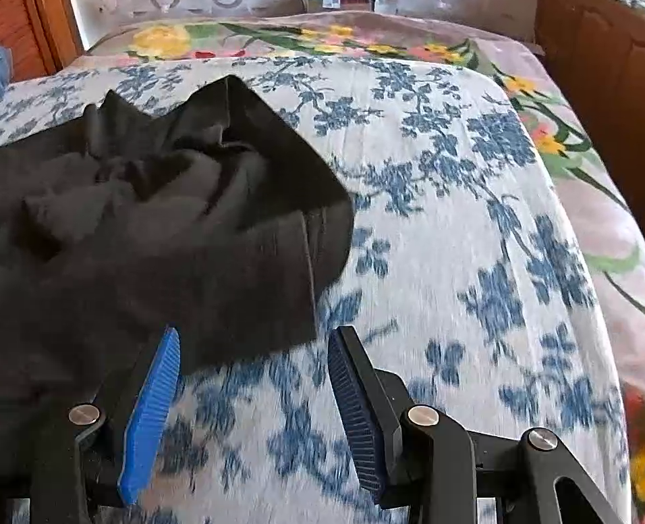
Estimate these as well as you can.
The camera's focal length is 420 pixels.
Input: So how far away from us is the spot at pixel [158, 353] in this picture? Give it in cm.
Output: The distance between the lens and the spot at pixel [158, 353] is 9.7 cm.
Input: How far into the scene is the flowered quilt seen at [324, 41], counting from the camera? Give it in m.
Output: The distance from the camera to the flowered quilt seen at [324, 41] is 1.068 m.
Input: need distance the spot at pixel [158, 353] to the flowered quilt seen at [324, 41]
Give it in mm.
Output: The distance from the spot at pixel [158, 353] to the flowered quilt seen at [324, 41] is 1161 mm.
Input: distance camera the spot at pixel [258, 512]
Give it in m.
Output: In camera coordinates, the spot at pixel [258, 512] has a depth of 0.123 m.
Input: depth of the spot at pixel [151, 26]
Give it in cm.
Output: Along the camera's viewing axis, the spot at pixel [151, 26] is 113.0 cm out.
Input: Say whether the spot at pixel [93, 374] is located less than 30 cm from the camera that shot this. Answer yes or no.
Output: Yes.
